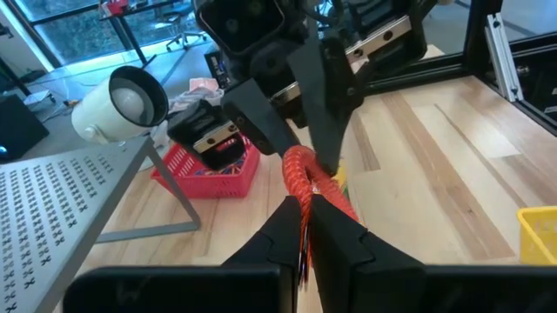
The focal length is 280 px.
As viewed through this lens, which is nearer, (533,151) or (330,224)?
(330,224)

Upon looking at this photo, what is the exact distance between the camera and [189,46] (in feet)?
13.749

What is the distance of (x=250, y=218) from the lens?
0.390 m

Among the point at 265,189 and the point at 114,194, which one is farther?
the point at 265,189

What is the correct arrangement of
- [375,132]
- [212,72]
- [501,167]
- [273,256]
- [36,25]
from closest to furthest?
[273,256], [501,167], [375,132], [212,72], [36,25]

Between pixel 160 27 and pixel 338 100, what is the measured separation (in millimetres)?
4558

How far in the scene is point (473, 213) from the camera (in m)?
0.316

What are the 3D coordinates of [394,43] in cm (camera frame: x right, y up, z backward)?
(7.8, 7.9, -19.0)

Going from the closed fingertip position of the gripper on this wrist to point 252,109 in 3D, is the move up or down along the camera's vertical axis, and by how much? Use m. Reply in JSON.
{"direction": "up", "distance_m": 0.049}

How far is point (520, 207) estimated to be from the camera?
309 millimetres

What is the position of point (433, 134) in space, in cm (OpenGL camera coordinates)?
(23.8, 3.9, -43.4)

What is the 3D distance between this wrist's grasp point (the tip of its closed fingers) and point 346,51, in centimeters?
11.7

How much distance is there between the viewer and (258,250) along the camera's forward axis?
0.209 feet

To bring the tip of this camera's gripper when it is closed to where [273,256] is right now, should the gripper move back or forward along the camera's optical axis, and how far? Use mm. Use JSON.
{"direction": "back", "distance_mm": 49}

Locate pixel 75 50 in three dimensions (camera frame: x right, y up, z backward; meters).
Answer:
(-3.063, 1.621, -4.159)

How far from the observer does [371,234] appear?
73mm

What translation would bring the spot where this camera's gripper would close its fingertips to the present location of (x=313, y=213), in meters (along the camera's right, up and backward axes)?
(0.001, 0.002, 0.019)

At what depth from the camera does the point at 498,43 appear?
1.522 feet

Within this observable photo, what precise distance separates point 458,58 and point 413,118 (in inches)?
7.39

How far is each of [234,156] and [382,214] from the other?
209mm

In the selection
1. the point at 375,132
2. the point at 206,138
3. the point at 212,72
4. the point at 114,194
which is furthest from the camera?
the point at 212,72

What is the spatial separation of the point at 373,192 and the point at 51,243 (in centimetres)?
33.9

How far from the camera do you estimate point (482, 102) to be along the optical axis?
46.8 cm

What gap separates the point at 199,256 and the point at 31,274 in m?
0.189

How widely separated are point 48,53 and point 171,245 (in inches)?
207.50

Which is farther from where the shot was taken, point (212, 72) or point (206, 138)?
point (212, 72)

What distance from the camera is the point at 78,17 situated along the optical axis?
12.813 feet
